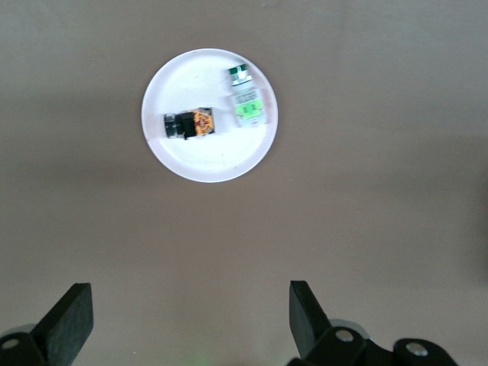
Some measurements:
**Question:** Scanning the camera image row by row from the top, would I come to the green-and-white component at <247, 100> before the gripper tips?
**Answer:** Yes.

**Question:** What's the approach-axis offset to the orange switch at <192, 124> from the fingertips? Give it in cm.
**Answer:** Around 29.3 cm to go.

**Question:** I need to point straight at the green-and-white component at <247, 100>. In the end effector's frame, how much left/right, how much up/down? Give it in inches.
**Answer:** Move 2.1 in to the right and 4.7 in up.

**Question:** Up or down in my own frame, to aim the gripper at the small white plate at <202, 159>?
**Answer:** To aim directly at the small white plate at <202, 159>, the end effector must shift, in its own frame, up.

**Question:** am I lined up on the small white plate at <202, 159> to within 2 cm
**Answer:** no

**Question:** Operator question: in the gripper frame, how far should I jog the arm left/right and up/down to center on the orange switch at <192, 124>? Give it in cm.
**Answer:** To line the gripper up with the orange switch at <192, 124> in its own frame, it should move 2.0 cm to the left and 8.8 cm up.

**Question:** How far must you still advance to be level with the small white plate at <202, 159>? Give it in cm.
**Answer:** Close to 33.1 cm.

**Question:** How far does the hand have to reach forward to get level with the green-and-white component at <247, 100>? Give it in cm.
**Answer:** About 28.3 cm.

